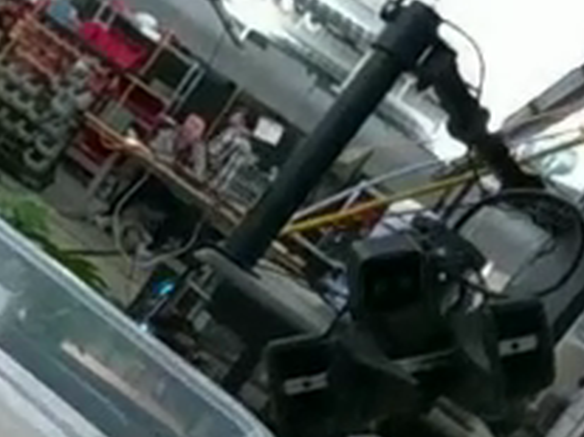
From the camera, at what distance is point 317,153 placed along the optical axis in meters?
1.209

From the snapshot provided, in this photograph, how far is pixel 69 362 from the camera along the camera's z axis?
1.600ft

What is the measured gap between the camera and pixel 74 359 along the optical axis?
19.18 inches

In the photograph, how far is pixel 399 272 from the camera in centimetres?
57.9

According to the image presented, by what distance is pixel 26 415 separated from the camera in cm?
29.2

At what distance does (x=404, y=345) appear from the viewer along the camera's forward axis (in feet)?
1.920

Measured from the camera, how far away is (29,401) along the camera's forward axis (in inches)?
11.79

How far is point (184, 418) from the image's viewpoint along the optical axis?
468mm
